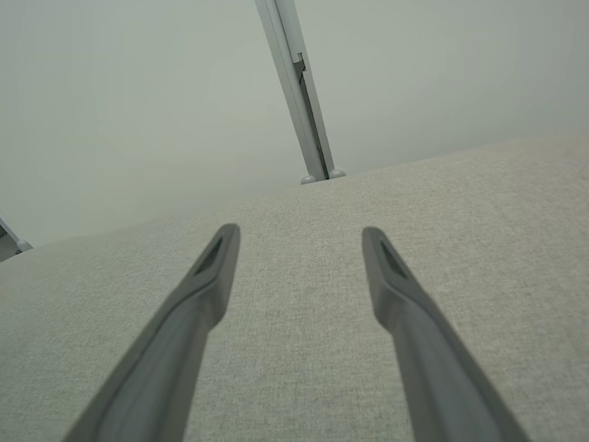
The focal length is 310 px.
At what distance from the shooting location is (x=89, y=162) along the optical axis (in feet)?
2.616

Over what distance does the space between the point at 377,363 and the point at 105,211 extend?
0.918 metres

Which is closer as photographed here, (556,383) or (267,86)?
(556,383)

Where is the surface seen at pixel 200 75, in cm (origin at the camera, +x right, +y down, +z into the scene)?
(-19.3, -29.9, 63.6)

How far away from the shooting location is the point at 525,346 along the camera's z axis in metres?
0.167

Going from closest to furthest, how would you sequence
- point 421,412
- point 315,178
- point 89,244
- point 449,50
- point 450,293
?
point 421,412 < point 450,293 < point 89,244 < point 449,50 < point 315,178

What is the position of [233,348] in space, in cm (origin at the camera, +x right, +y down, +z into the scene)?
(-4.3, 9.1, 22.4)

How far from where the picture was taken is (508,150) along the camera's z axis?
357 mm

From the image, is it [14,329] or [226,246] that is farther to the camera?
[14,329]

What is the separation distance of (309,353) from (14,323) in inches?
13.68

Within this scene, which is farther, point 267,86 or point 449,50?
point 267,86

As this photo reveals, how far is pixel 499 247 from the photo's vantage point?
0.228 m

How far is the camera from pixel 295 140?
2.260 feet

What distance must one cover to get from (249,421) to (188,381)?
0.139 meters

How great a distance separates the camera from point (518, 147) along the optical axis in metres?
0.354

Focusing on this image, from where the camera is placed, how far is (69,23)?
2.007 ft

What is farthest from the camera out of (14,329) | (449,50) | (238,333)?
(449,50)

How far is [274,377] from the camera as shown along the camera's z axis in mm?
197

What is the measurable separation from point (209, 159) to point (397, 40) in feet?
1.547

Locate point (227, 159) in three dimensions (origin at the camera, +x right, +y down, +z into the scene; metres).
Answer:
(-0.158, -0.147, 0.737)

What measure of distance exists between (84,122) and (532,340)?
90.0 centimetres

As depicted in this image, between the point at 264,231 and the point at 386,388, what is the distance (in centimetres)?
20.7

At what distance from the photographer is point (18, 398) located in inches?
9.71
